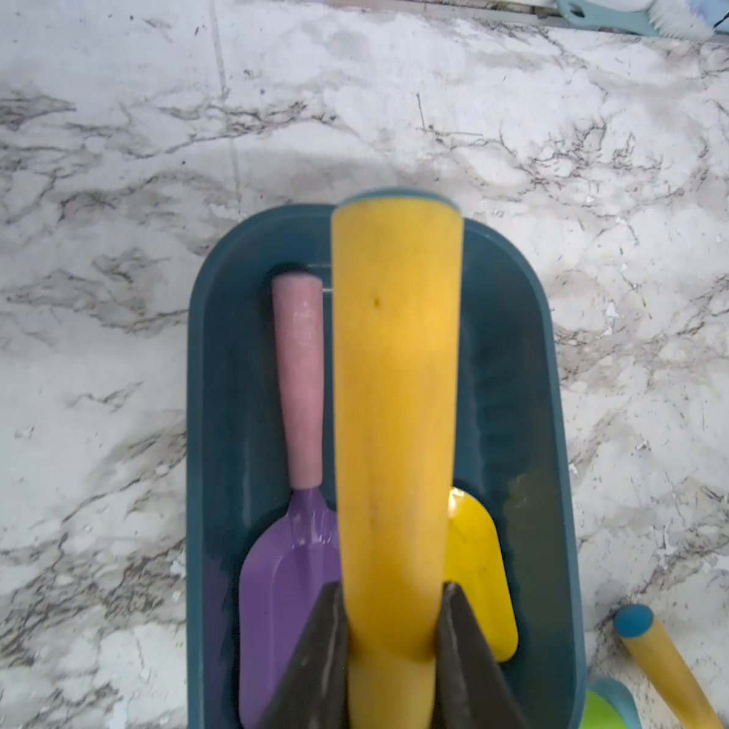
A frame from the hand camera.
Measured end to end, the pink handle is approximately 10.2 cm.
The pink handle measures 2.2 cm across.
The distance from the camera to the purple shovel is 21.1 cm.
